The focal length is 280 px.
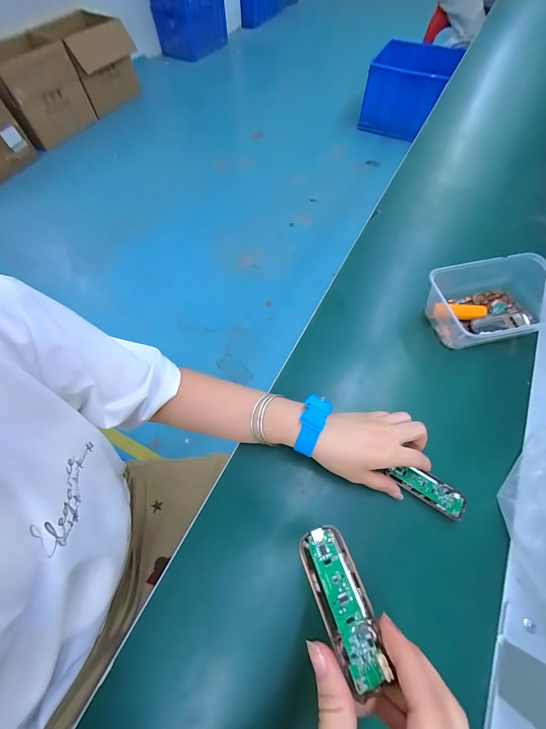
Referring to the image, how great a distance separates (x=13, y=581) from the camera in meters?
0.20

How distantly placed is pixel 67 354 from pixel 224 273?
175.8cm

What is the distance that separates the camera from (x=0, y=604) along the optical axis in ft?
0.62

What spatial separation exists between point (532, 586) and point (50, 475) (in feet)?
1.44

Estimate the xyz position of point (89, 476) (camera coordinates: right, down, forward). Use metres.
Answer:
(-0.163, 0.099, 0.247)

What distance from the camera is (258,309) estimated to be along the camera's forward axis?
4.156 ft

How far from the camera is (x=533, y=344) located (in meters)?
0.38

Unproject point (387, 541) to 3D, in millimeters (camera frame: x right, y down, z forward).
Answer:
(124, 191, 300)

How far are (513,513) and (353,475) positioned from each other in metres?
0.17

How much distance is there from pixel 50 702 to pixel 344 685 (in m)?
0.36

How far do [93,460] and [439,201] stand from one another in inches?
28.60

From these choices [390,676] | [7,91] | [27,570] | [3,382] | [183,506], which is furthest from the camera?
[7,91]

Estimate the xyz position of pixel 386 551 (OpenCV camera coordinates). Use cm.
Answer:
(12.2, 20.0, 29.8)

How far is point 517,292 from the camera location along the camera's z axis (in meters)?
0.43

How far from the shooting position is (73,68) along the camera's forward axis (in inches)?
60.13

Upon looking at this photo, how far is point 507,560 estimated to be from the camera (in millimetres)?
280

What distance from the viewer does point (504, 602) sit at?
26.4 centimetres

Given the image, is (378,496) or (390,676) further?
(378,496)

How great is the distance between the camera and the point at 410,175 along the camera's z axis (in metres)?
0.56

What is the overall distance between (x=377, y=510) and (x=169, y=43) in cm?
274.4

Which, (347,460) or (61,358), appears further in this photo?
(347,460)

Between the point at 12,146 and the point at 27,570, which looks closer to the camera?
the point at 27,570

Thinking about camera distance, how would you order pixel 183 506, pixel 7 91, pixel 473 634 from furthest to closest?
1. pixel 7 91
2. pixel 183 506
3. pixel 473 634
